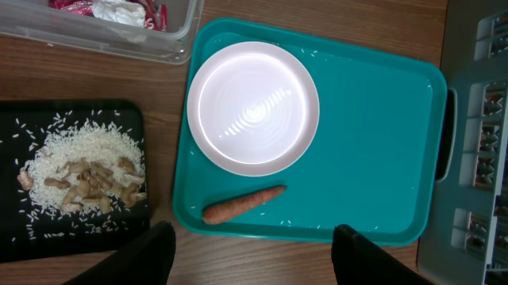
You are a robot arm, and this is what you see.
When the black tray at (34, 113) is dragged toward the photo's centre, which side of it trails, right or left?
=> left
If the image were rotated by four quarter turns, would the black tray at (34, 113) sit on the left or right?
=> left
